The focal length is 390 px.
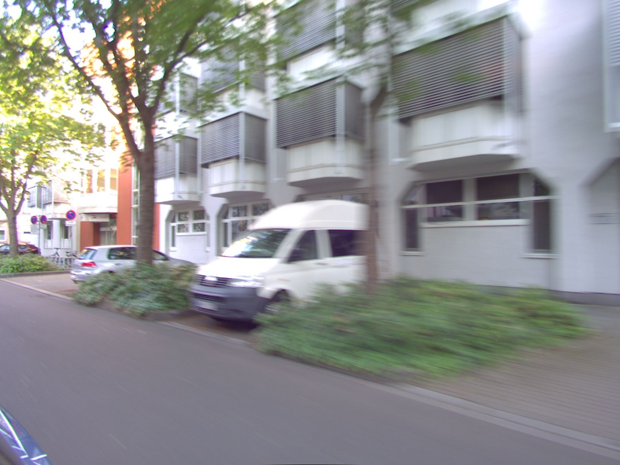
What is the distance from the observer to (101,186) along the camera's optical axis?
95.9 feet

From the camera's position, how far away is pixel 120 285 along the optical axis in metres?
9.57

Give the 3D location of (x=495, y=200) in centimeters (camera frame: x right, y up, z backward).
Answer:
(480, 81, -994)

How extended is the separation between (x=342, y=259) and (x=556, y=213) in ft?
17.6

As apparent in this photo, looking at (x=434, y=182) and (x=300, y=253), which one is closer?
(x=300, y=253)

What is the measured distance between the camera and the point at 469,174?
1017 cm

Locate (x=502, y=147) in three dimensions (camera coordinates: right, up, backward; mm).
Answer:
(4423, 1886, -8811)

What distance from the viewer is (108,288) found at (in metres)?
9.59

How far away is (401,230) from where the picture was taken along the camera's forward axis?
11.7 meters

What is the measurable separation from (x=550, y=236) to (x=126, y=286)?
10.3m

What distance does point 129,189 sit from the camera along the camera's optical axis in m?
24.5

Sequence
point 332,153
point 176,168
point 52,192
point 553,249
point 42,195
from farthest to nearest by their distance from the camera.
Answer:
point 42,195 > point 52,192 > point 176,168 > point 332,153 > point 553,249

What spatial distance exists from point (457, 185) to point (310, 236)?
5067 millimetres

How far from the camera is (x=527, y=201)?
949 centimetres

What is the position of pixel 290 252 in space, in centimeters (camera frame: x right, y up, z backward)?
(-42, -43, -842)

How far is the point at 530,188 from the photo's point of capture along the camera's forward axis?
31.1ft

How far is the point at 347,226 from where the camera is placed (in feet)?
27.7

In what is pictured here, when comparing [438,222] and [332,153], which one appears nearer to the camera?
[438,222]

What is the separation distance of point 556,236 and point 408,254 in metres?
3.87

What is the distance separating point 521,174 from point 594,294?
3.12 m

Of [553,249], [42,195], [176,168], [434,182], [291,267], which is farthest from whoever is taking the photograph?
[42,195]

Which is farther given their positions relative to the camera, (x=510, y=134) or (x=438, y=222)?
(x=438, y=222)

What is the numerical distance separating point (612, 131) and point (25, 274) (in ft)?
74.9
